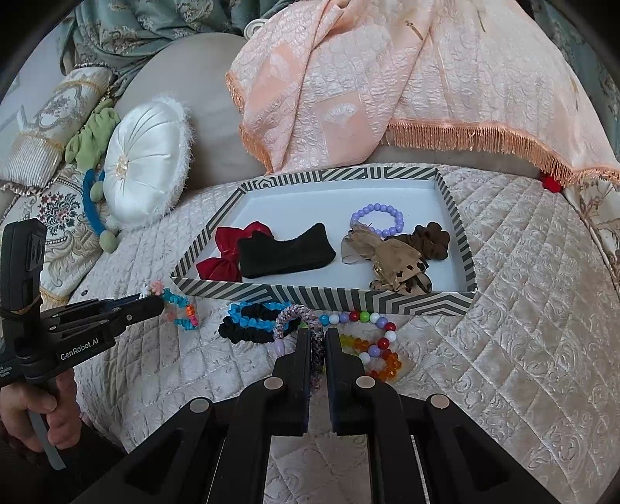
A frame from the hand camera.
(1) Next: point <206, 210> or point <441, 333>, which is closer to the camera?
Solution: point <441, 333>
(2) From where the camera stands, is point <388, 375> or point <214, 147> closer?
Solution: point <388, 375>
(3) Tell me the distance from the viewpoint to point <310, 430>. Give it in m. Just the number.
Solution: 0.148
